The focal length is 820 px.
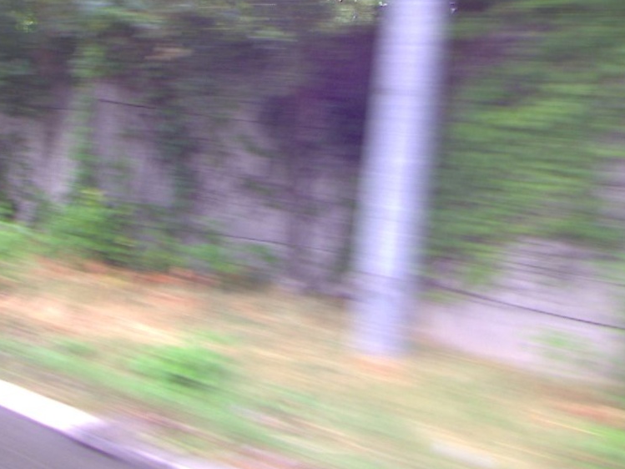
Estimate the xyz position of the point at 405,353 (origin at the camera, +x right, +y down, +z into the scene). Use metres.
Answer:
(0.77, 0.94, 6.75)

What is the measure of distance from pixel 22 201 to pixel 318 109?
5.45 m

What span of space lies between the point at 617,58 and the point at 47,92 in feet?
28.9

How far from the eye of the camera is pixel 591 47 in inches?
246

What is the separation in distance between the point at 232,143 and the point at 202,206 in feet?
2.97

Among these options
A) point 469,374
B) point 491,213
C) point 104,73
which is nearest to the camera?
point 469,374

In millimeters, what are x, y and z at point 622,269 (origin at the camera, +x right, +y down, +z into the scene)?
(2173, 240, 5661)

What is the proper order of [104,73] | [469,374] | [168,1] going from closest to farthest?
[469,374]
[168,1]
[104,73]

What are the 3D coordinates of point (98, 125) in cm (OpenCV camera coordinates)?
(-272, -134, 1061)

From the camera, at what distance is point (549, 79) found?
21.4ft

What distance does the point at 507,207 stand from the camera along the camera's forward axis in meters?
6.89

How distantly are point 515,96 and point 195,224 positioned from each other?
543 cm

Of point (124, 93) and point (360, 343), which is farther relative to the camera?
point (124, 93)

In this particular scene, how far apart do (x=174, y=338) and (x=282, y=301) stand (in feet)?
9.40

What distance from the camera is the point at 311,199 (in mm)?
10709

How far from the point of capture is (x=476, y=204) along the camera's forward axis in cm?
729

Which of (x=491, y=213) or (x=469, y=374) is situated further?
(x=491, y=213)

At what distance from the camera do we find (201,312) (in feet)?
25.8

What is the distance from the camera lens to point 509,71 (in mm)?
6822

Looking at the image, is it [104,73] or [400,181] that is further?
[104,73]

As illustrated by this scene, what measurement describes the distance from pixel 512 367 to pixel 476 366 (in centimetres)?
39

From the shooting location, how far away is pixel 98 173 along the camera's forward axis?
34.9ft

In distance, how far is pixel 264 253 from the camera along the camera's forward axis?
10.0 meters
